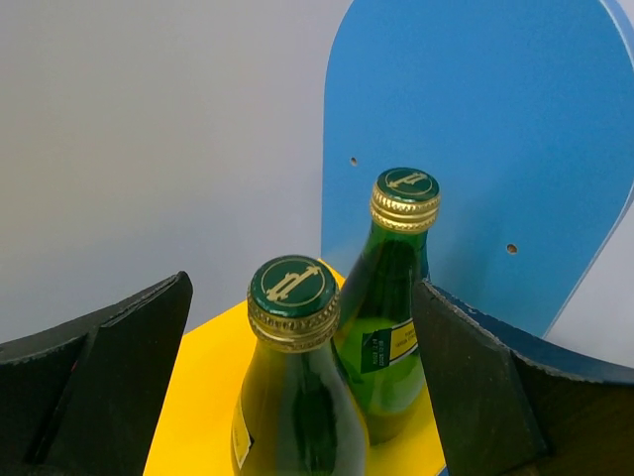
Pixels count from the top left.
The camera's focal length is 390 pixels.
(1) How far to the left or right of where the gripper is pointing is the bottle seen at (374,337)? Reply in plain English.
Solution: Compared with the fingertips, the bottle seen at (374,337) sits off to the side by 34 mm to the right.
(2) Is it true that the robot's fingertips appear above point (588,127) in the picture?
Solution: No.
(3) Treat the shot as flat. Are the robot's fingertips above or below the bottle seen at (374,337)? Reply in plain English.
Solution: In the shot, the robot's fingertips are above the bottle seen at (374,337).
